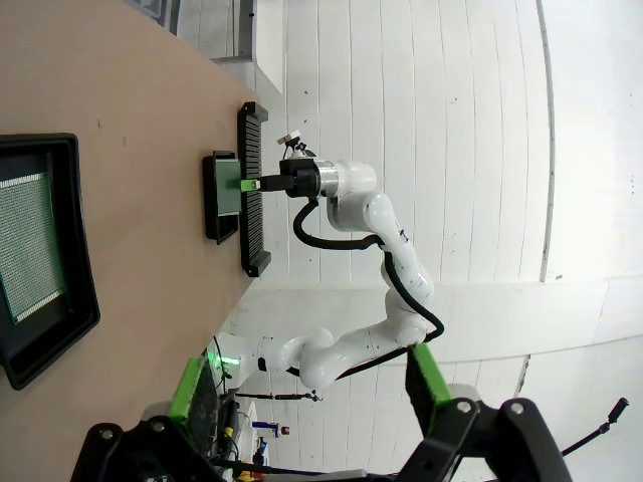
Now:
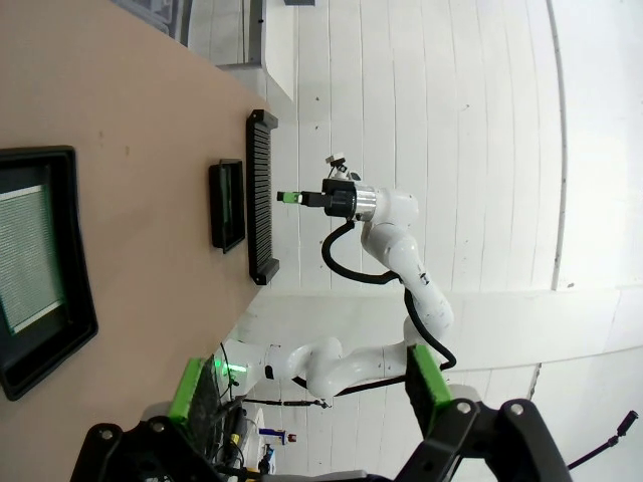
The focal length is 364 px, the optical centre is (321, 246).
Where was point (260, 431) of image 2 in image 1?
[253, 424]
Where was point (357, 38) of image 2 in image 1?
[346, 32]
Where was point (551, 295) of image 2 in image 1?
[539, 287]
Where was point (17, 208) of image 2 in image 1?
[18, 196]
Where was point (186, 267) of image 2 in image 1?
[181, 258]
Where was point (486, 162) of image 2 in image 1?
[474, 154]
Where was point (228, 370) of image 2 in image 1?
[221, 362]
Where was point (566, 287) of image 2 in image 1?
[554, 279]
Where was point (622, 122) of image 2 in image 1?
[610, 115]
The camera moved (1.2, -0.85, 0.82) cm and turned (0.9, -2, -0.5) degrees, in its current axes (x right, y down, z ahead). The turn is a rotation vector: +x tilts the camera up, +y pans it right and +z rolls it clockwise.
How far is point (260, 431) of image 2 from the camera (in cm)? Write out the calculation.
In image 1: (253, 424)
Lens distortion: too large to triangulate
Estimated depth ≈ 126.7 cm
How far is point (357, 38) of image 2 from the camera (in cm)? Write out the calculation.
In image 1: (346, 32)
Lens distortion: too large to triangulate
Estimated depth ≈ 186.2 cm
